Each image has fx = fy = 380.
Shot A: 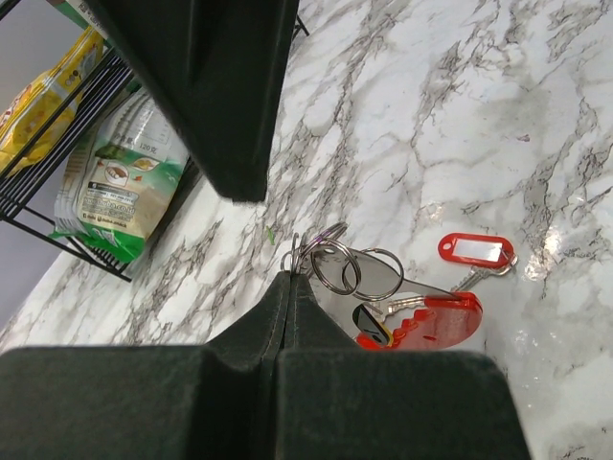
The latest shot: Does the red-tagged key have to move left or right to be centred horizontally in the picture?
left
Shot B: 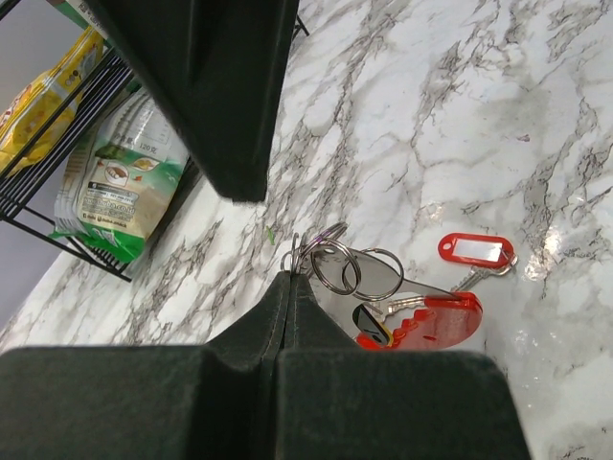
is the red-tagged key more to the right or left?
right
